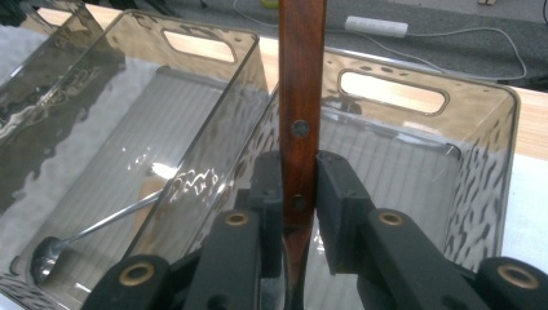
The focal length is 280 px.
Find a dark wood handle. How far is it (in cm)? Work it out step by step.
Pixel: (300, 97)
Edges: (279, 141), (318, 141)
Size in pixels = 318 - 279 = 39 px
Actual size ≈ 1.2 cm
Distance = focal length × actual size / size in pixels = 280 × 1.2 / 39 = 8.6 cm
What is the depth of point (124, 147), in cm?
29.5
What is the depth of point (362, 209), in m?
0.070
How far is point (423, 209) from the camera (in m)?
0.230
